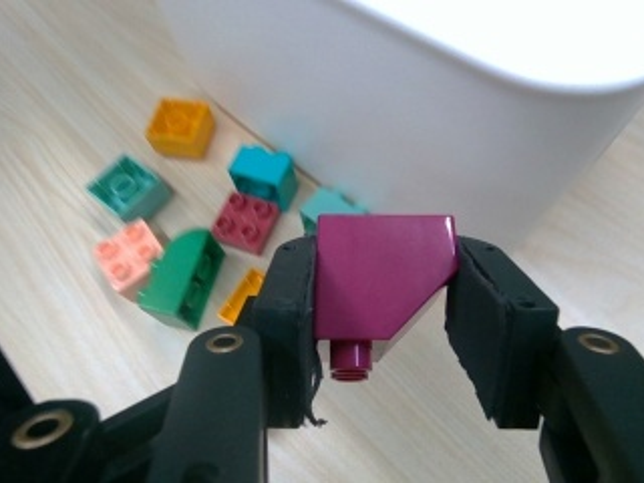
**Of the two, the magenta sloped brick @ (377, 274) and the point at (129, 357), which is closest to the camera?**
magenta sloped brick @ (377, 274)

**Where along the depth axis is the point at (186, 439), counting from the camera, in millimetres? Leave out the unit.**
49

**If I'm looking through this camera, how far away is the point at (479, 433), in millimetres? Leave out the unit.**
203

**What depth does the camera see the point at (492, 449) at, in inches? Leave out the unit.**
7.8

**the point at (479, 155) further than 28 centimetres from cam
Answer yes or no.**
no

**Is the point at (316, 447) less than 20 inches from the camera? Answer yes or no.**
yes

